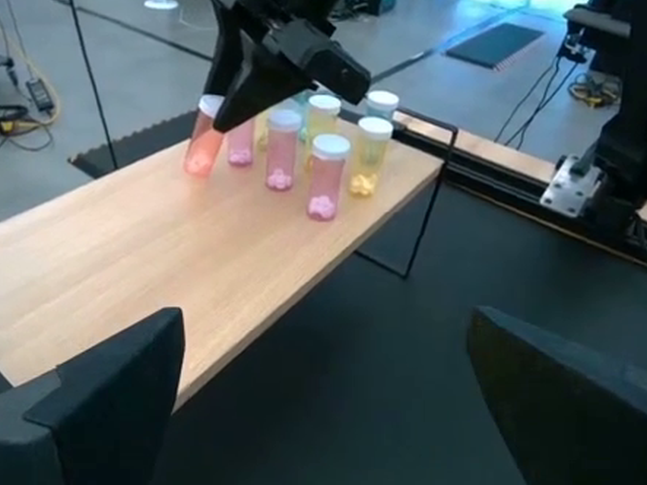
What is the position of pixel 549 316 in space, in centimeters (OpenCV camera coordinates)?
(24.2, 7.9, 52.4)

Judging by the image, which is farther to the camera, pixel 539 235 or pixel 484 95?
pixel 484 95

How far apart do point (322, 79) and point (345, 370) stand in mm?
272

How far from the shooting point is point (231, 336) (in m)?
0.270

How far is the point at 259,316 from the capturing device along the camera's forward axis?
0.285m

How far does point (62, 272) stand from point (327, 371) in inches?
9.65

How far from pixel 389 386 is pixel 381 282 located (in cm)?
13.4

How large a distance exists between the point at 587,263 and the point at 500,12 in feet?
17.042

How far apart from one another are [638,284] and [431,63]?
3491mm

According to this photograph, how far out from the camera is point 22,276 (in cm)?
28.0

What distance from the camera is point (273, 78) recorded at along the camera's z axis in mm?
320

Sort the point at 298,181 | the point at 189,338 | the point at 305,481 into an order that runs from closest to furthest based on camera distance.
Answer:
1. the point at 189,338
2. the point at 305,481
3. the point at 298,181

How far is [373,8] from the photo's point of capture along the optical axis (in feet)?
15.148

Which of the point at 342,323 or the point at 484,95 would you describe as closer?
the point at 342,323

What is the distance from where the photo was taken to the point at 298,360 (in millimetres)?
439

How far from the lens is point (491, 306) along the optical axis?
527mm

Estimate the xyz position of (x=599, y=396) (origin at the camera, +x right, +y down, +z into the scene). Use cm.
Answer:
(4.0, 2.3, 7.2)

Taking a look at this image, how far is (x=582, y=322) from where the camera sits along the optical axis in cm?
52.5

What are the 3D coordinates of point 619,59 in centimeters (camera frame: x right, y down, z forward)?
(60.9, -37.9, 101.9)

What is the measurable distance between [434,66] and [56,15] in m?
3.019

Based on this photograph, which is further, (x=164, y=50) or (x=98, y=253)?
(x=164, y=50)

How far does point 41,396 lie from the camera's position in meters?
0.061

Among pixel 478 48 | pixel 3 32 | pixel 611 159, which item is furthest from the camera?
pixel 478 48
